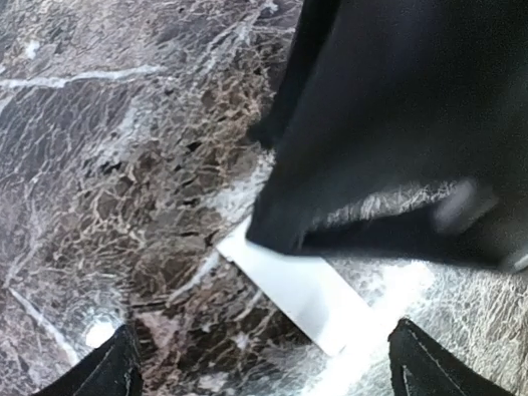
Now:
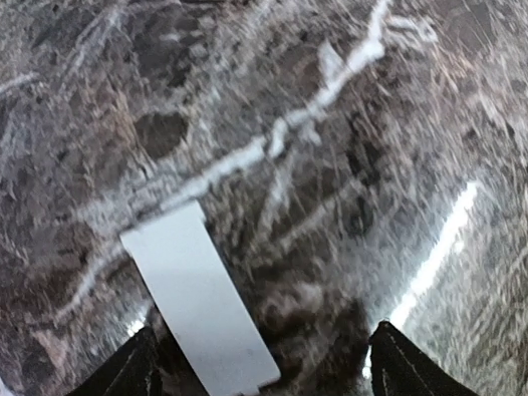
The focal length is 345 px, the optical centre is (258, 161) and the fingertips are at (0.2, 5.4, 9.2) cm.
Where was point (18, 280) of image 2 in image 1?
[129, 260]
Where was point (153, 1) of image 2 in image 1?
[277, 26]
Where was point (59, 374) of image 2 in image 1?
[161, 354]
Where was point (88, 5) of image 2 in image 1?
[216, 15]
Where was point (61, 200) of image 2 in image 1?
[190, 186]
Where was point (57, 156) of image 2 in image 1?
[188, 146]
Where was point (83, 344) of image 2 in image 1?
[195, 322]
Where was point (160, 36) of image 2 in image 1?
[285, 58]
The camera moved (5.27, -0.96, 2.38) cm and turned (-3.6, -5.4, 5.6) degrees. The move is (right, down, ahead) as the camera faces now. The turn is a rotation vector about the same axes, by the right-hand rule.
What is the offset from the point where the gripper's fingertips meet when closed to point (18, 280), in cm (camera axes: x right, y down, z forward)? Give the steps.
Same point in image 1: (129, 260)
Lens distortion: too large to triangulate
Estimated depth: about 9.6 cm
Right of the camera: about -8.5 cm
Down from the camera: about 4.2 cm
From the fingertips = (right, down, depth) - fingertips = (-8.5, 4.2, 9.6) - (0.2, 5.4, 9.2) = (-8.7, -1.2, 0.4) cm
Between the fingers? no
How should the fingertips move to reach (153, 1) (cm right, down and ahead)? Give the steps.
Same point in image 1: (277, 26)
Lens distortion: too large to triangulate
Estimated depth: about 11.1 cm
Right of the camera: about -3.8 cm
Down from the camera: about -5.8 cm
From the fingertips = (right, down, depth) - fingertips = (-3.8, -5.8, 11.1) - (0.2, 5.4, 9.2) = (-4.0, -11.2, 1.9) cm
Between the fingers? no
